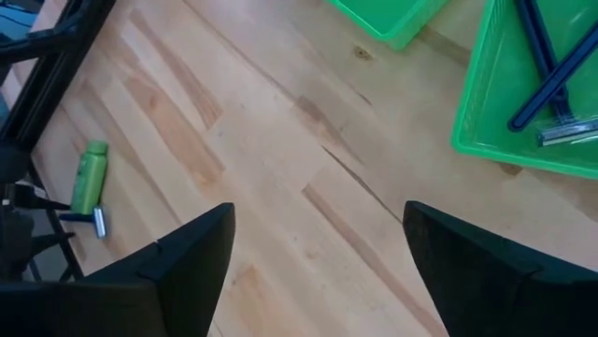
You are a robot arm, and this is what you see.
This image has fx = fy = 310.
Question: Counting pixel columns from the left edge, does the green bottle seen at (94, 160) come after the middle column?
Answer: no

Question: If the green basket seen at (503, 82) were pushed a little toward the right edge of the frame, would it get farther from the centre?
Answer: yes

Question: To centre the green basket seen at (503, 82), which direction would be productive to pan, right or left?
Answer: right

